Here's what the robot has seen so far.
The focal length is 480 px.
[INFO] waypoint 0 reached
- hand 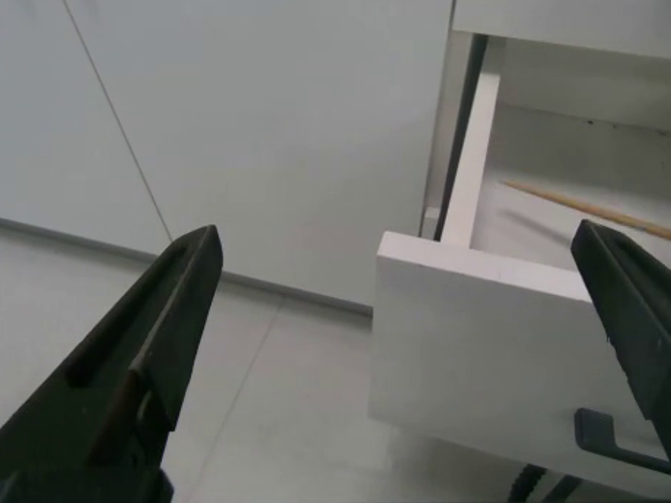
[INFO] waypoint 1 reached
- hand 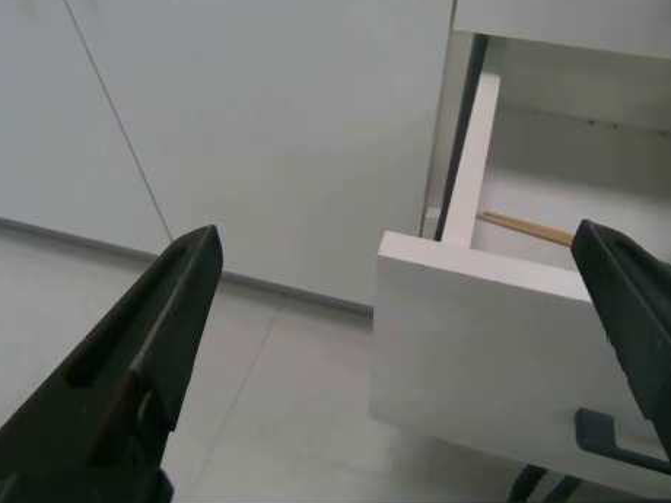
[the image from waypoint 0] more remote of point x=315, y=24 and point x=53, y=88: point x=53, y=88
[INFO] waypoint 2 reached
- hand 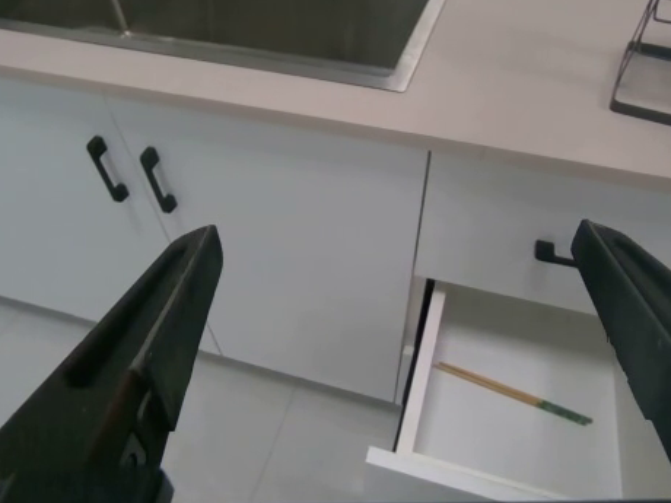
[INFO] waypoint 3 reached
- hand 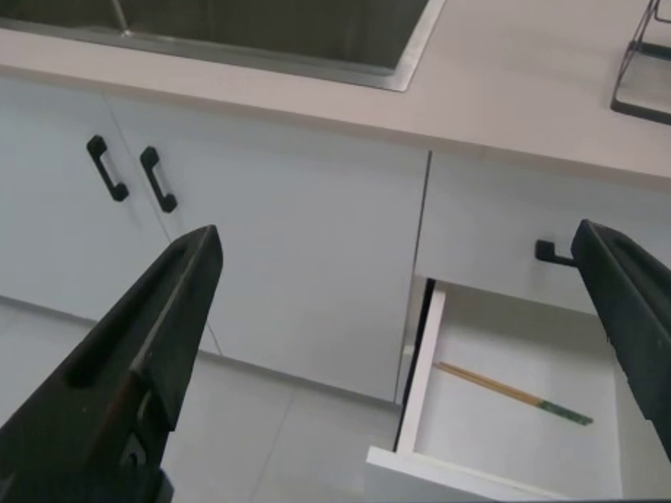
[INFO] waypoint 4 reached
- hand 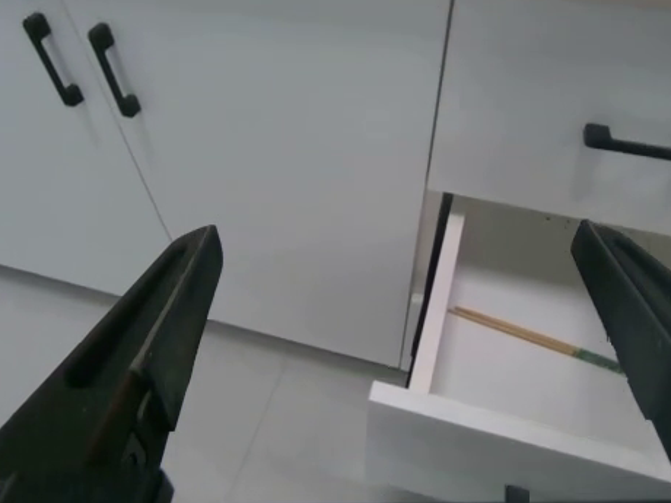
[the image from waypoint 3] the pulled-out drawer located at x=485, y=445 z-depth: 0.637 m
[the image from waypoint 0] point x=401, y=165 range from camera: 0.481 m
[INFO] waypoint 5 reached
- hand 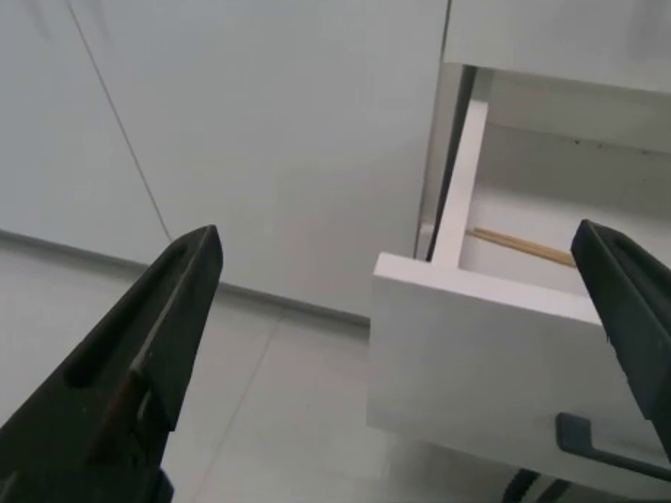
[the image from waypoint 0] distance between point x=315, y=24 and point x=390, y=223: 0.227 m
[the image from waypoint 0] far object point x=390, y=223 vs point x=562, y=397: point x=390, y=223
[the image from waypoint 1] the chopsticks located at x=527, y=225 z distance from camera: 0.454 m
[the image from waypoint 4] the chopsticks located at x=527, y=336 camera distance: 0.565 m
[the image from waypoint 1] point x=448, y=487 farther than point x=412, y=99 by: 0.144 m
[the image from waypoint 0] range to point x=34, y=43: 0.504 m
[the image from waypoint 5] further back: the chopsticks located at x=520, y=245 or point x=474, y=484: point x=474, y=484
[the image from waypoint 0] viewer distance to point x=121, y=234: 0.715 m
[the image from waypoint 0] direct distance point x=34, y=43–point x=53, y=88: 0.052 m
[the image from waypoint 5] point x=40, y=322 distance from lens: 0.798 m
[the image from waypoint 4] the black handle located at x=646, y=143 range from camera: 0.381 m
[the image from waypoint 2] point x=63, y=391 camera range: 0.076 m
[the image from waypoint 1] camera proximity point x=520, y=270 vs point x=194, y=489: point x=520, y=270
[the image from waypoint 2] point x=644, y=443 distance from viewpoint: 0.577 m
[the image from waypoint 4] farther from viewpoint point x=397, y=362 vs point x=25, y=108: point x=397, y=362
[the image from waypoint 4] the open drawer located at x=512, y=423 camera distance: 0.334 m
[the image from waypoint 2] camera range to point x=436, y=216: 0.519 m
